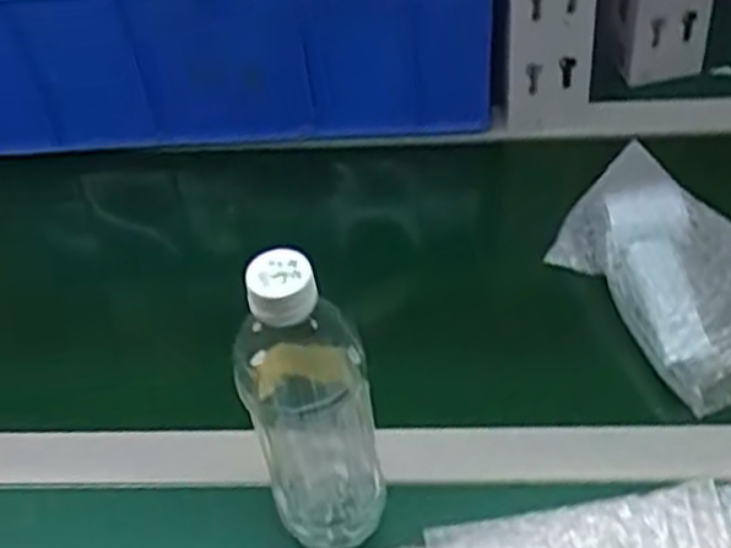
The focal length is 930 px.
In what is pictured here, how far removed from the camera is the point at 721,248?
62.6 centimetres

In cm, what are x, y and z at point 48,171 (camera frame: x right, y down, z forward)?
(-29.3, -9.5, 87.2)

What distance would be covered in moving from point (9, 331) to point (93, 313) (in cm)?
11.0

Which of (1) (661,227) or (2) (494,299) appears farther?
(2) (494,299)

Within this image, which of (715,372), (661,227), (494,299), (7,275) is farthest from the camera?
(7,275)

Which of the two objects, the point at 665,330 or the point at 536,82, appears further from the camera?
the point at 536,82

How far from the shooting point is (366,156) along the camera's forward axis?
0.86m

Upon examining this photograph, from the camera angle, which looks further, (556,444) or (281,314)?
(556,444)

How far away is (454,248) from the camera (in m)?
0.94

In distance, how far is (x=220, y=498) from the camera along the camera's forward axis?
0.59 meters

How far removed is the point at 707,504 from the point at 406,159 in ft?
1.50

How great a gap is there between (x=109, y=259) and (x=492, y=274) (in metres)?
0.44

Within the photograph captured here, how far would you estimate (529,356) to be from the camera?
3.162 feet

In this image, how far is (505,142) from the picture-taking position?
2.715 ft

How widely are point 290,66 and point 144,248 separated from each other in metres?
0.36

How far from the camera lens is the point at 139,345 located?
1.26 meters

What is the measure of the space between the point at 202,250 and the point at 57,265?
16.3 centimetres

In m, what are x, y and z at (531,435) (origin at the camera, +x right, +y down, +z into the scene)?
(0.109, 0.106, 0.605)

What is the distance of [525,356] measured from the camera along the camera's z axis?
0.96m

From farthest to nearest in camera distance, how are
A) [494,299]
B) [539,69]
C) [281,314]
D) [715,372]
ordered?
[494,299] → [539,69] → [715,372] → [281,314]

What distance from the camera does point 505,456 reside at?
60.2 centimetres

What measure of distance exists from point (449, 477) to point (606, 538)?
14.8 cm

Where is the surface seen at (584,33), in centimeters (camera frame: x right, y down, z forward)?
(17.9, -19.6, 75.0)
